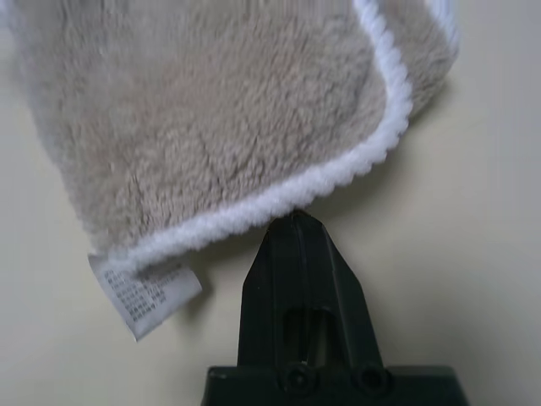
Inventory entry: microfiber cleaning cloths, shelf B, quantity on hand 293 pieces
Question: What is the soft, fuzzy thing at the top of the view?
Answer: A beige cloth or towel

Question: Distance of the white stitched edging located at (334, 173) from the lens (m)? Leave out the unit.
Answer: 0.11

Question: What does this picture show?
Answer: A dark gripper points at the edge of a plush beige cloth with white edging and a printed label, lying on a pale, plain surface.

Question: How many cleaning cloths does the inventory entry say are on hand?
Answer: 293 pieces

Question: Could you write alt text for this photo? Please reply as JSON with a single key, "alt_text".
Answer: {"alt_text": "A dark gripper reaching toward a fluffy beige cloth with white trim on a pale surface"}

